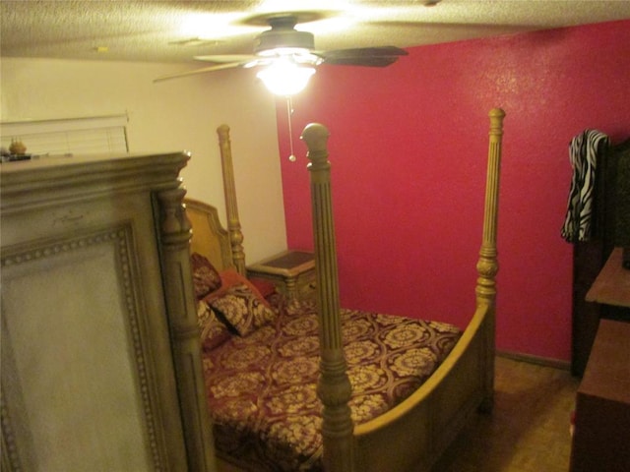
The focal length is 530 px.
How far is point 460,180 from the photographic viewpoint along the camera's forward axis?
12.6 feet

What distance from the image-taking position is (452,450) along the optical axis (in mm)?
2941

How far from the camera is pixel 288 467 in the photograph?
2162mm

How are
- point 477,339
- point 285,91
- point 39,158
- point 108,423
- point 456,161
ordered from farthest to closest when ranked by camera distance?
point 456,161
point 477,339
point 285,91
point 39,158
point 108,423

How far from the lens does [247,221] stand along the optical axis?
14.4ft

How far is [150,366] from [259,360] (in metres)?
1.97

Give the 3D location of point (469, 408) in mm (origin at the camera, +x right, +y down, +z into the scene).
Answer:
(875, 981, 3016)

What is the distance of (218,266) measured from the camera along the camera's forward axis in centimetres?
406

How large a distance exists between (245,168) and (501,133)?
6.93 feet

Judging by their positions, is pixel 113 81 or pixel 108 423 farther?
pixel 113 81

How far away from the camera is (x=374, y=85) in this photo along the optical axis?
4031 mm

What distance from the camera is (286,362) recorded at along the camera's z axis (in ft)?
9.43

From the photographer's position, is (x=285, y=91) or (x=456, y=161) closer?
(x=285, y=91)

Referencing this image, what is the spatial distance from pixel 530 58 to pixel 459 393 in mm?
2148

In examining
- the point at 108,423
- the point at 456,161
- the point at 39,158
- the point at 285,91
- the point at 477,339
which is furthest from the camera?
the point at 456,161

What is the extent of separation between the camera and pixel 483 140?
12.1 ft

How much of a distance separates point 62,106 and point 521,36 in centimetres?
286

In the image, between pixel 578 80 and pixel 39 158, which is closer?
pixel 39 158

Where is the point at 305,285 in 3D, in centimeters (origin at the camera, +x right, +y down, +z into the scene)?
(-7, 39, 421)

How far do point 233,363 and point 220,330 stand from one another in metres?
0.29

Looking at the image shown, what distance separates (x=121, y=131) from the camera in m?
3.41

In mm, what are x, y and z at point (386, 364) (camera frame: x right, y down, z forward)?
(370, 666, 2752)

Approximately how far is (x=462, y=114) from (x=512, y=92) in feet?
1.17
